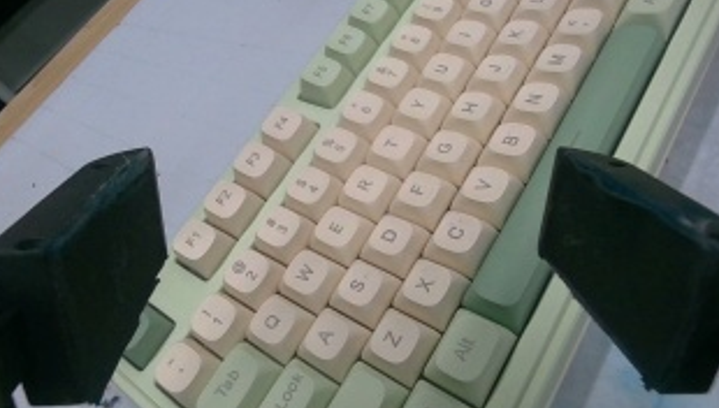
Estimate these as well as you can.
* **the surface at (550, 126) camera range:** 6.8 in
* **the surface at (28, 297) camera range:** 2.6 in
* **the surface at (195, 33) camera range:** 13.4 in
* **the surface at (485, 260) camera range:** 6.1 in
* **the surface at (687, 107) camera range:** 7.1 in
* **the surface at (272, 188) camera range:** 7.6 in
